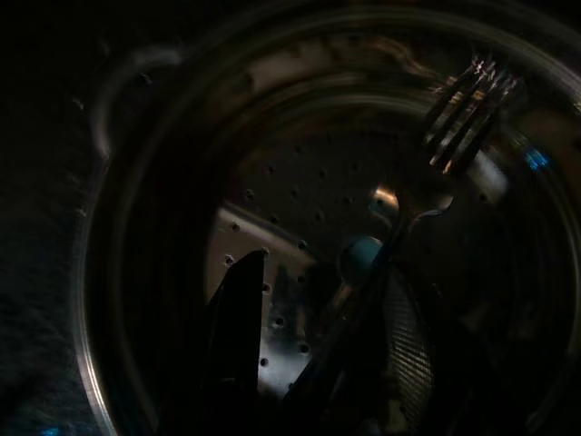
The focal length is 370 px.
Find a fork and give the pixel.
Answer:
(473, 100)

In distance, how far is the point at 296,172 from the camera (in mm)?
172

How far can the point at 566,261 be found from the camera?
0.479ft

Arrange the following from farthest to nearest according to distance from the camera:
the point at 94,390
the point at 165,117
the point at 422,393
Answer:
1. the point at 165,117
2. the point at 94,390
3. the point at 422,393

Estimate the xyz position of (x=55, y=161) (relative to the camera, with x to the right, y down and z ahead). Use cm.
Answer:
(-13.1, -2.7, 20.4)

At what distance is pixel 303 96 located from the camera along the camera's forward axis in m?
0.17

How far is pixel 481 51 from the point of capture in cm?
13.0

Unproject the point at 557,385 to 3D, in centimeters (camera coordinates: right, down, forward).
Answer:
(9.6, 6.3, 13.1)

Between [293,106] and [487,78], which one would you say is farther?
[293,106]

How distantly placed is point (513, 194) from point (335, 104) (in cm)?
8.5

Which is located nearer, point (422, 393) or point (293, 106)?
point (422, 393)

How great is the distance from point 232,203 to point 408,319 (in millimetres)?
106

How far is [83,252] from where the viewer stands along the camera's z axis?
0.420 feet

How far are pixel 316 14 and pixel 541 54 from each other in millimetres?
78

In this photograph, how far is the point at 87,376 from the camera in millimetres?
115

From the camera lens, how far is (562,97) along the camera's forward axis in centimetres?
12.8

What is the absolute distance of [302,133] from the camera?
17.4 centimetres

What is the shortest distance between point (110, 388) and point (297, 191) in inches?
4.11
